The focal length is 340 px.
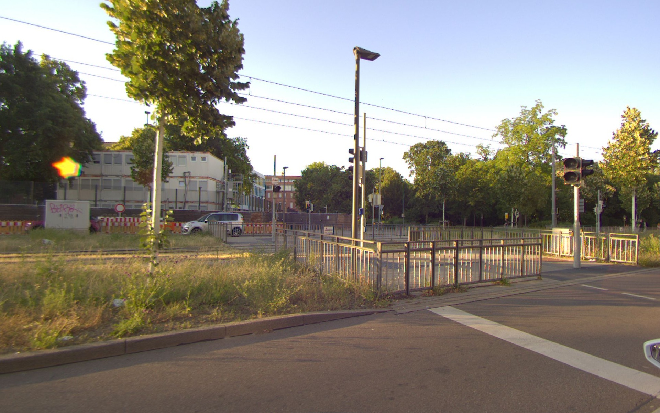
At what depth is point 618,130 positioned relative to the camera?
16.3 m

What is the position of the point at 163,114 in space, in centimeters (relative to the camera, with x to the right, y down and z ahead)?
(-301, -162, 602)

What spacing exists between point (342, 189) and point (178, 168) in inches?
839

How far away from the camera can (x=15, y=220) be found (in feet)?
77.7

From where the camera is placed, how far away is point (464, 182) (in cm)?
5775

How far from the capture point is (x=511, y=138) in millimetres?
57801

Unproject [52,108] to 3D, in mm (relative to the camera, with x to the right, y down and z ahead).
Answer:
(-25301, -8710, 30587)

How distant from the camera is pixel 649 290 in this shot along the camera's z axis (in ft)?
22.2

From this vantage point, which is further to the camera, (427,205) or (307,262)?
(427,205)

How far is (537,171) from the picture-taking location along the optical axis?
5931 cm

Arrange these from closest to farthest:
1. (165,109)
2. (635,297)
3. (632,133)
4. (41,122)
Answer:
(165,109) → (635,297) → (632,133) → (41,122)

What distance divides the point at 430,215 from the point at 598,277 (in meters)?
56.0

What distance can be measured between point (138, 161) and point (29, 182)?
43.7 m

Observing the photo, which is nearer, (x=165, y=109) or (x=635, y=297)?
(x=165, y=109)

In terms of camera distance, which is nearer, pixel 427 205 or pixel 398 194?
pixel 427 205

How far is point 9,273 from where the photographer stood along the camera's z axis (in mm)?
6053

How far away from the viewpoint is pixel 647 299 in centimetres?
613

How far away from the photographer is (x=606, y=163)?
17496mm

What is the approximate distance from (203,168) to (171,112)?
35.7 meters

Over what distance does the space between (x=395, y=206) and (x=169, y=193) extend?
49.2m

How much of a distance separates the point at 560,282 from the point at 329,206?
4544 cm

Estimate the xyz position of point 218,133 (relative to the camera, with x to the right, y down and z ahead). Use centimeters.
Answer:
(-215, -137, 641)

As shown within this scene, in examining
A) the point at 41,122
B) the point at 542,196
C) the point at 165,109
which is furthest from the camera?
the point at 542,196
